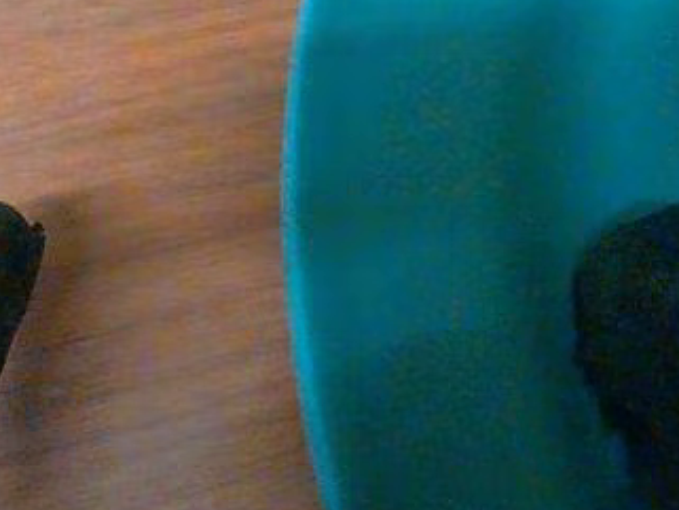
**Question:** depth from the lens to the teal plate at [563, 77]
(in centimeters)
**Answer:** 10.6 centimeters

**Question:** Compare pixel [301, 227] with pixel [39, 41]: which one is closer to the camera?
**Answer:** Pixel [301, 227]

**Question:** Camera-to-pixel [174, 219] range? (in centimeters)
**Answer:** 11.4 centimeters

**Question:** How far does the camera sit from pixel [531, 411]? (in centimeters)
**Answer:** 9.2 centimeters

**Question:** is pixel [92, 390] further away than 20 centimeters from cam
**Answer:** Nope

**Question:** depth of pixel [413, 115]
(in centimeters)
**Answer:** 9.4 centimeters

